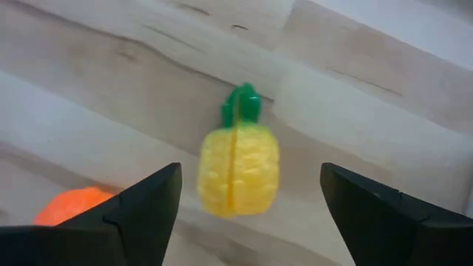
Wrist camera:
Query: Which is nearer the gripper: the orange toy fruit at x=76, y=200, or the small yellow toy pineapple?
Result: The small yellow toy pineapple.
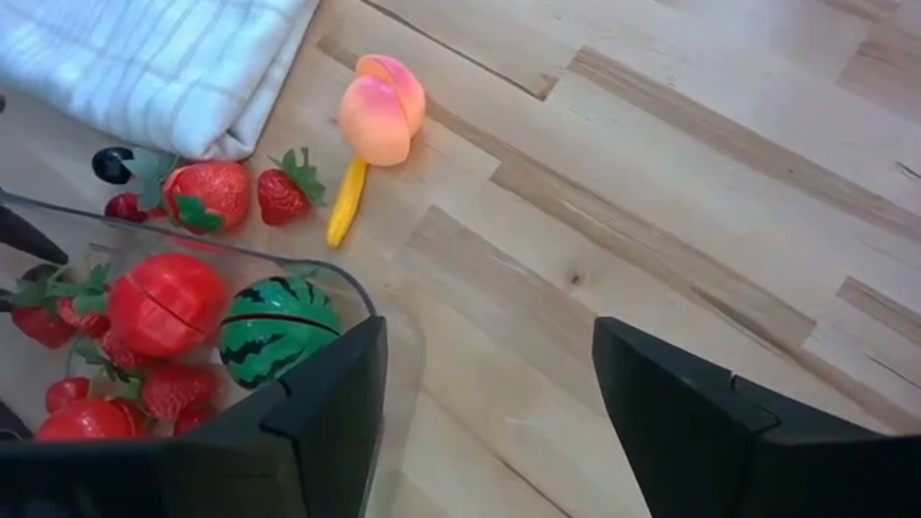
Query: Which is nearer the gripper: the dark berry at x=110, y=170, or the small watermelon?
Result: The small watermelon.
